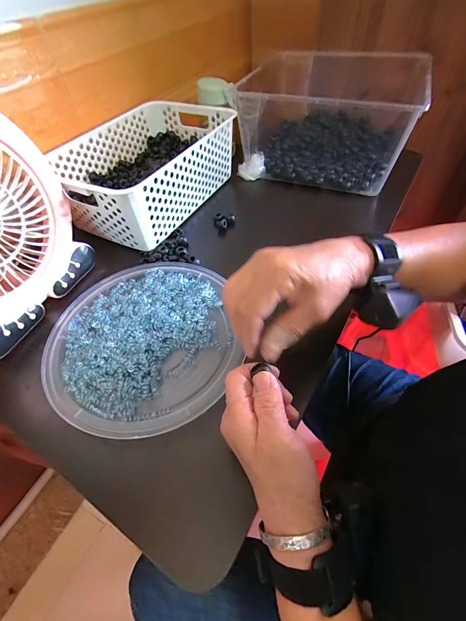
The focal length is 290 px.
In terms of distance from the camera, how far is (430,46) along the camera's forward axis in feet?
1.892

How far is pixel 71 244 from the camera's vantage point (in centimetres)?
41.9

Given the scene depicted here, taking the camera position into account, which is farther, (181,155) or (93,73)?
(93,73)

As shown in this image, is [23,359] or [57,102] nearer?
[23,359]

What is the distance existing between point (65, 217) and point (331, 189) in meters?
0.451

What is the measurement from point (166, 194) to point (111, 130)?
0.755 ft

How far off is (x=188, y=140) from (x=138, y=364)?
0.498m

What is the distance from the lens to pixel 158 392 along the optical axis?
1.031ft

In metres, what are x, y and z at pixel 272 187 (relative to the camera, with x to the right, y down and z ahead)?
(0.078, -0.245, 0.584)

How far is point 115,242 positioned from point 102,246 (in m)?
0.024

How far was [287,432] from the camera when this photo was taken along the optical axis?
8.24 inches

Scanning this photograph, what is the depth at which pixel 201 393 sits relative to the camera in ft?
1.018

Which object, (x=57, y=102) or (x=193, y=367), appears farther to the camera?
(x=57, y=102)

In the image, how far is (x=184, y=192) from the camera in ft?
1.550

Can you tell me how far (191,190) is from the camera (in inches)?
19.26

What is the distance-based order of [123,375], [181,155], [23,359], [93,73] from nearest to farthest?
[123,375]
[23,359]
[181,155]
[93,73]

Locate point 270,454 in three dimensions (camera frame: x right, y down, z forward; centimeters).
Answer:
(2.6, 9.9, 20.1)

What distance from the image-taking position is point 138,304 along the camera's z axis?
1.245 feet

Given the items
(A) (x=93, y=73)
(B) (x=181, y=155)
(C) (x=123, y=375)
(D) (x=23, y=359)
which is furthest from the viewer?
(A) (x=93, y=73)

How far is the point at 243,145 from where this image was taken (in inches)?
22.50

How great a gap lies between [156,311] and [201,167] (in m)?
0.266

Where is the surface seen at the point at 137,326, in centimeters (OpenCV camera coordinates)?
(-11.6, 1.9, 35.6)

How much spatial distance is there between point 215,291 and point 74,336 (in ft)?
0.604
